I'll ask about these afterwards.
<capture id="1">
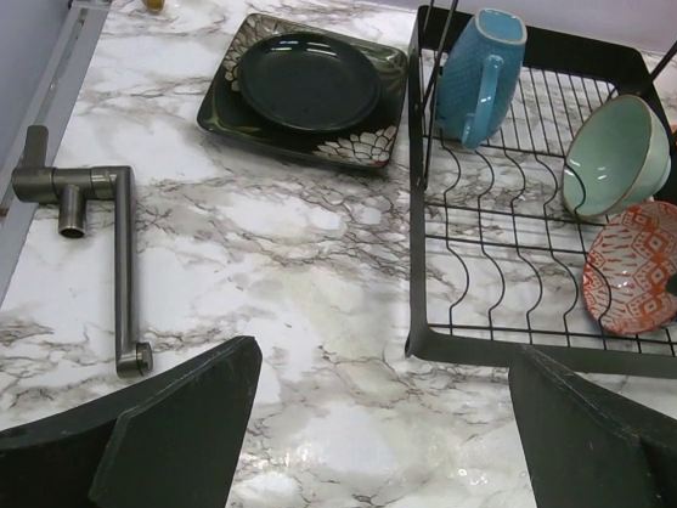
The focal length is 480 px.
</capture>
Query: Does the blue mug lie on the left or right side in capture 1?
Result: Right.
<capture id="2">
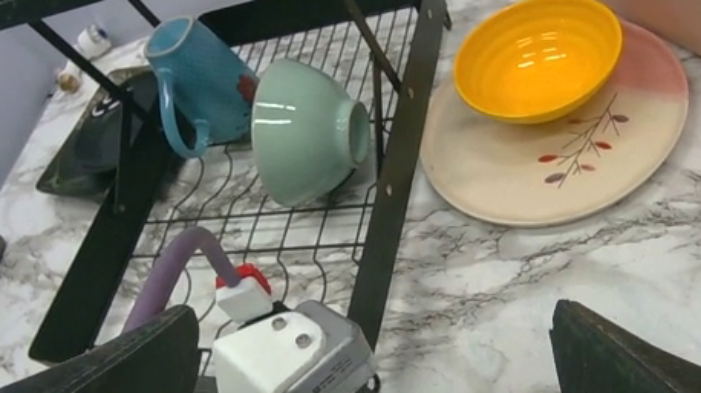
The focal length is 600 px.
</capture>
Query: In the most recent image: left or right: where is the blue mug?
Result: Left.
